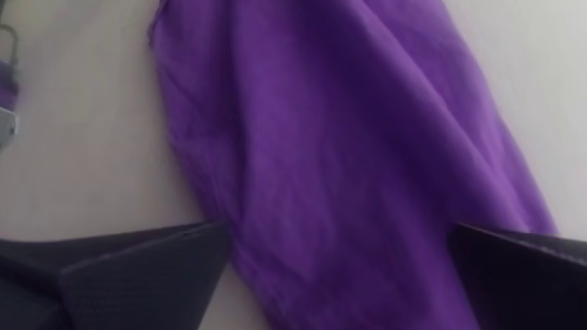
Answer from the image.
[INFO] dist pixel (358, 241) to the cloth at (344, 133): 4.9 cm.
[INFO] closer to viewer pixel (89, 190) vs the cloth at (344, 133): The cloth at (344, 133).
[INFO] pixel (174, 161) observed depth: 22.2 cm.
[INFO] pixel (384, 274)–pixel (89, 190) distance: 23.1 cm.
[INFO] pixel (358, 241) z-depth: 14.7 cm.
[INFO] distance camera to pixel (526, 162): 16.1 cm.
